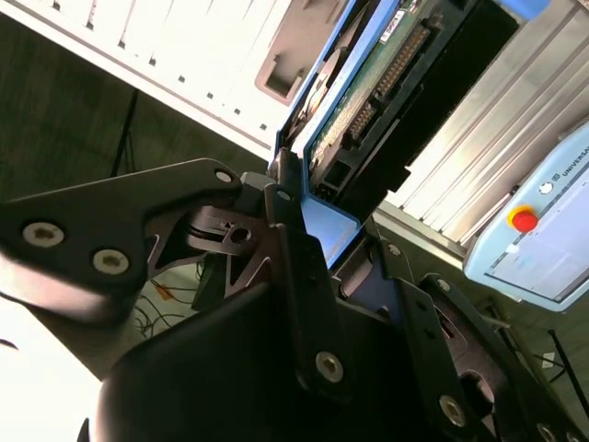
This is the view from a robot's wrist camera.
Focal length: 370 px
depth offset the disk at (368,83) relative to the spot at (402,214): -434 mm
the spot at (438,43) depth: 105 mm
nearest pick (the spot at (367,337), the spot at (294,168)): the spot at (367,337)
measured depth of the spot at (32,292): 63 mm
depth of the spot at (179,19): 427 mm
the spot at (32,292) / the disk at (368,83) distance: 109 mm
